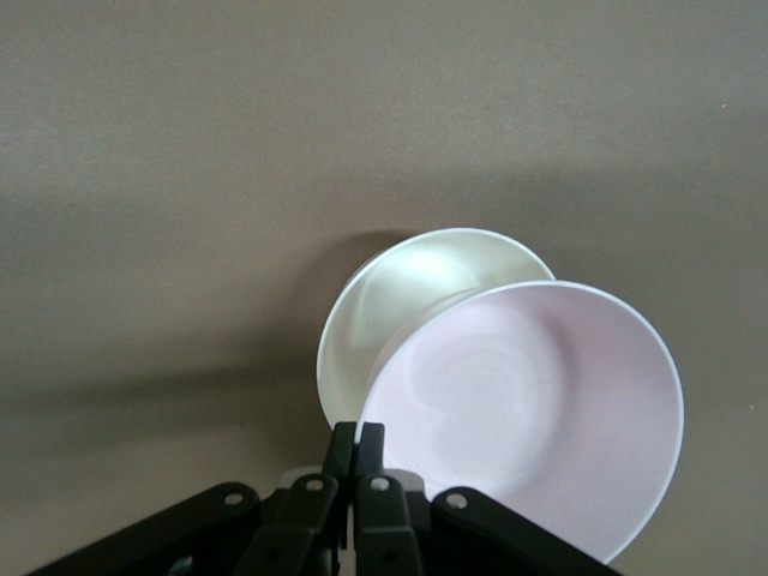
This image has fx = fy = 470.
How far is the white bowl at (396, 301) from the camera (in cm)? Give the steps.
Real size ≈ 11.1 cm
Edge pixels: (317, 372), (506, 237)
Size in the image = √((506 − 317)² + (372 − 237)²) = 232 px
Depth = focal length × real size / size in the image = 470 × 11.1 / 232 = 22.5 cm
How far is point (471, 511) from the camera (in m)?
0.11
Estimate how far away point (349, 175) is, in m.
0.22
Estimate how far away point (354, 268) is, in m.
0.23
